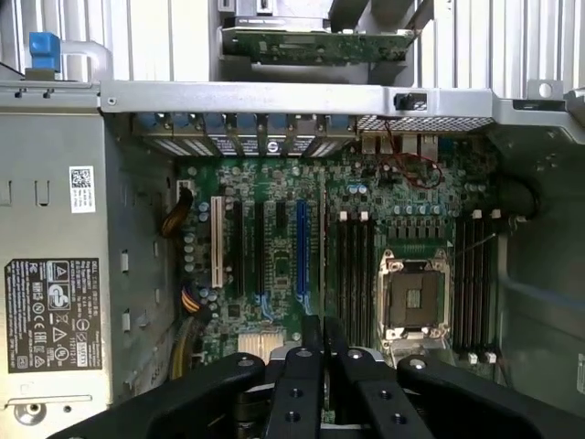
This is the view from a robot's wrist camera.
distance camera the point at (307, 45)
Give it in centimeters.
31.1 centimeters

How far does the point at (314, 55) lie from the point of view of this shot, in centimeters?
33.2 centimeters

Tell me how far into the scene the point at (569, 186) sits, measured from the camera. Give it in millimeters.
292 millimeters

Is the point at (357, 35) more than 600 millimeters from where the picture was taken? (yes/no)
no

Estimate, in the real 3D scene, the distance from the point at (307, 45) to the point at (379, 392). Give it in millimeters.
299 millimeters

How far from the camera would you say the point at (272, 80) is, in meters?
0.364 meters

